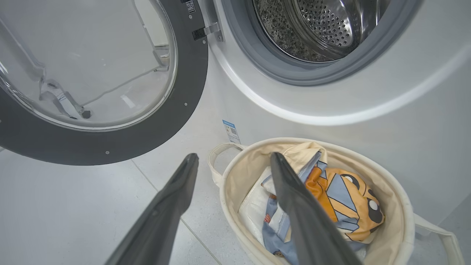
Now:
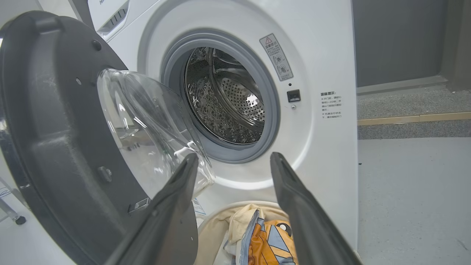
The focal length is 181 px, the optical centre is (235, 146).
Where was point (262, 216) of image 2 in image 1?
[325, 160]
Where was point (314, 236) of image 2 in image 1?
on the gripper
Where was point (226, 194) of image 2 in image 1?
[274, 126]
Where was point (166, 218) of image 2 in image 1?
on the gripper
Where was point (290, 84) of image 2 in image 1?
out of view
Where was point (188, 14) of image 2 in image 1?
out of view
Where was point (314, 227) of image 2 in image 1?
on the gripper
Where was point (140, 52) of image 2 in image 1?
out of view
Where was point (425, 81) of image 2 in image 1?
out of view
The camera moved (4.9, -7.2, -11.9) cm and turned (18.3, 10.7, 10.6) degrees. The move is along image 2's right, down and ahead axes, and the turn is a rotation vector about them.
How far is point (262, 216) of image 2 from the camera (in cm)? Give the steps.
In image 1: (325, 160)
Lens distortion: small
Corrected for the turn = (325, 160) rotated by (-18.3, -10.7, -10.6) degrees = (296, 204)
Parallax in x = 296 − 262 = 34 px
Pixels from centre = 296 − 235 = 61 px
Depth = (focal length × move right − pixels from centre × move ahead) ÷ parallax = (181 × 4.9 − 61 × (-11.9)) ÷ 34 = (886.9 − (-725.9)) ÷ 34 = 1612.8 ÷ 34 = 47.4 cm
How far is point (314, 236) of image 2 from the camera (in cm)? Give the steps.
In image 1: it moves with the camera, so can't triangulate
Depth by eye ≈ 6.3 cm
